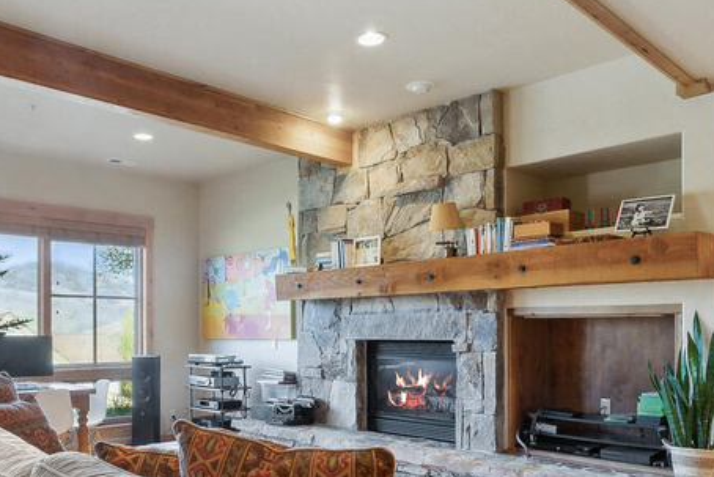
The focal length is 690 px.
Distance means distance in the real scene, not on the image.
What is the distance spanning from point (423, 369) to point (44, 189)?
3.65 meters

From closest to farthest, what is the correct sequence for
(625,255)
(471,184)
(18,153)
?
(625,255) < (471,184) < (18,153)

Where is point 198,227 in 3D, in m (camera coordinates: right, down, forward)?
(-1.63, -0.08, 7.01)

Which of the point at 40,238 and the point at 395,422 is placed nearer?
the point at 395,422

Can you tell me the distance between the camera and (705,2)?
309 centimetres

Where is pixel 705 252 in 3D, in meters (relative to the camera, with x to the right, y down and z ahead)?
(1.66, 0.10, 3.51)

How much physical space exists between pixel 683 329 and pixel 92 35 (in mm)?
3352

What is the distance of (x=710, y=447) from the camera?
3378mm

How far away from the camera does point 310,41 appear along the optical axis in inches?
143

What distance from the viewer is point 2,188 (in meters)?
5.64

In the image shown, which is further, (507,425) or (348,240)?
(348,240)

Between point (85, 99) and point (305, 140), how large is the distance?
162cm

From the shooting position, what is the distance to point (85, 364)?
607 cm

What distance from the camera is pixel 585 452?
157 inches

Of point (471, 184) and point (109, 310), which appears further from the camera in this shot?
point (109, 310)

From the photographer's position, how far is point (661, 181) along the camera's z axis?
4.42 meters

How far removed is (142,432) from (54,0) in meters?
3.98

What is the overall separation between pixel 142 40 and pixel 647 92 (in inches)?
105

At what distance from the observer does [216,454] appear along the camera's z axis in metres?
1.52

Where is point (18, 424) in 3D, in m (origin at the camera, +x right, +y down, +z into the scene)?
(-1.71, 0.93, 3.23)

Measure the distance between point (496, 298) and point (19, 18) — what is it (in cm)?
296

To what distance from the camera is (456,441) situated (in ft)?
14.2

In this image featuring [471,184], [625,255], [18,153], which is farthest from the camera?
[18,153]
